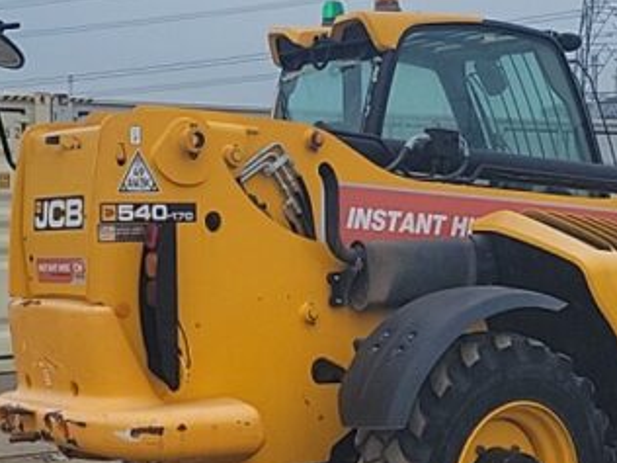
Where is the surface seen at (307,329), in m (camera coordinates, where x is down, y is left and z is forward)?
(0.35, 0.00, 5.29)

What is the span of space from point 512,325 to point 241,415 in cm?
120

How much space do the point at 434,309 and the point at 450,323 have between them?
112 mm

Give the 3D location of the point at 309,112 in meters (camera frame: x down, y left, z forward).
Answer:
(-0.52, -0.01, 6.43)

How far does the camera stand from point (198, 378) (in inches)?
198

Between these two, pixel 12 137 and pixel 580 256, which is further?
pixel 12 137

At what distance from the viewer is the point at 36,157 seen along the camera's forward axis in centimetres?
555

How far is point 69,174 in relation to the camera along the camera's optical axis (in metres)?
5.29

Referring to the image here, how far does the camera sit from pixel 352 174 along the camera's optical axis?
5431 mm

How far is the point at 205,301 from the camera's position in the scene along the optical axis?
5.05 meters

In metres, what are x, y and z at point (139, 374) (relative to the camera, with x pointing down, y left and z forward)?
(0.49, 0.58, 5.07)

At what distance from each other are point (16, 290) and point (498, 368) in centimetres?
186

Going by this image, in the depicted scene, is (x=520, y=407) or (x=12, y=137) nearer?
(x=520, y=407)

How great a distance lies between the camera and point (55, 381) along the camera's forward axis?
531cm

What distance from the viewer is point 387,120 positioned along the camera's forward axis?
5.90 meters

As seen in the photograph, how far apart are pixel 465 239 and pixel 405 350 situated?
0.80 meters

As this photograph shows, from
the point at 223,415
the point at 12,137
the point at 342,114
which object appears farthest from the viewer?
the point at 12,137

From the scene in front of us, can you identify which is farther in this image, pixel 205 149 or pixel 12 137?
pixel 12 137

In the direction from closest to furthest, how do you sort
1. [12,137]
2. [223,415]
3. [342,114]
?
[223,415]
[342,114]
[12,137]

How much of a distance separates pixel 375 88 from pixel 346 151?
22.0 inches

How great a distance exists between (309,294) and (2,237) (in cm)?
872

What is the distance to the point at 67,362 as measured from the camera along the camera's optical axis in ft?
17.1

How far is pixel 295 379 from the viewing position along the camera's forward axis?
526 cm
